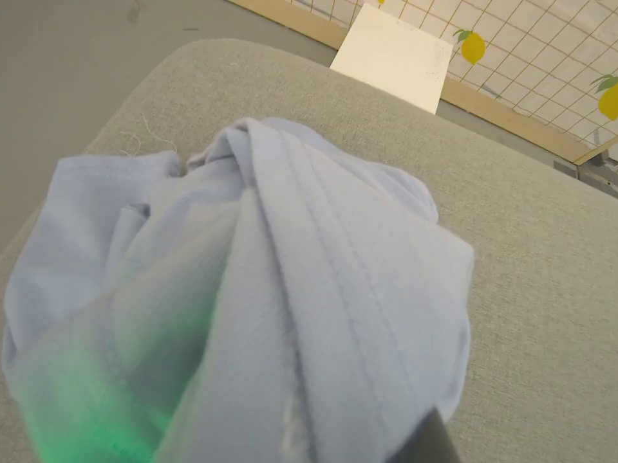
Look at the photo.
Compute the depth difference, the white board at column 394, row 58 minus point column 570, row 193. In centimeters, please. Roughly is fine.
The white board at column 394, row 58 is more remote from the camera than point column 570, row 193 by 34 centimetres.
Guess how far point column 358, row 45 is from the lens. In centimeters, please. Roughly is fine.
The distance between the lens and point column 358, row 45 is 62 centimetres.
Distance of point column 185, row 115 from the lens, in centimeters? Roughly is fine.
Looking through the camera, point column 185, row 115 is about 25 centimetres away.
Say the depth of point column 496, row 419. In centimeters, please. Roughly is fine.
The depth of point column 496, row 419 is 19 centimetres.
